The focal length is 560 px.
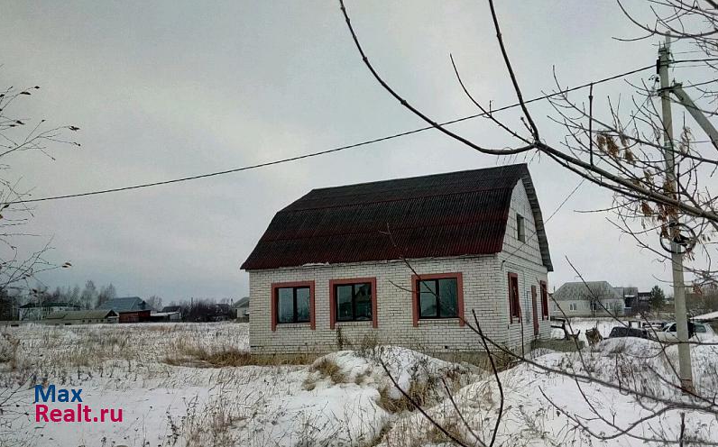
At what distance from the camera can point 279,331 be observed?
58.8 feet

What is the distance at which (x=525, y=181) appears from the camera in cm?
1956

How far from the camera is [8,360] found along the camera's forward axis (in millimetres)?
13344

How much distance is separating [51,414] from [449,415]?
5.75 metres

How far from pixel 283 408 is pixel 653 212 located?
701 centimetres

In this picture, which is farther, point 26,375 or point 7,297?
point 26,375

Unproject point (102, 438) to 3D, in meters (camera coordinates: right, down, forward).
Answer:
(-3.31, 2.78, 7.29)

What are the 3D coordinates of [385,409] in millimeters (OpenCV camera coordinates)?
(425, 2975, 9023)

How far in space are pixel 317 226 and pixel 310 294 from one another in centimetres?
251

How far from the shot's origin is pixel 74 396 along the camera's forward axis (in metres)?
9.38

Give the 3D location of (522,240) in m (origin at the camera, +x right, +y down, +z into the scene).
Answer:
(5.44, 0.56, 18.78)

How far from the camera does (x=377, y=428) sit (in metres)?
7.97

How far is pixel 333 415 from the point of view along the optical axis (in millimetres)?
8086

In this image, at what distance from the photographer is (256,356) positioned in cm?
1762

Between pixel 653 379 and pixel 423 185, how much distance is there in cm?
1151

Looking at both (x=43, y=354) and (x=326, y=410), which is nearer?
(x=326, y=410)

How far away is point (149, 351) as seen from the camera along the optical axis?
18156 millimetres

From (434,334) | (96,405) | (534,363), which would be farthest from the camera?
(434,334)

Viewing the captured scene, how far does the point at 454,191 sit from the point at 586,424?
38.3 ft

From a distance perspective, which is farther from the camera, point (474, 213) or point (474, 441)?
point (474, 213)

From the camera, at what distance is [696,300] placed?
3096mm

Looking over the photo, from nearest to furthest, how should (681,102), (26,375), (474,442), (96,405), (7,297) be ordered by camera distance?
(681,102) → (7,297) → (474,442) → (96,405) → (26,375)

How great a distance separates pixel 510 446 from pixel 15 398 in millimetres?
7819
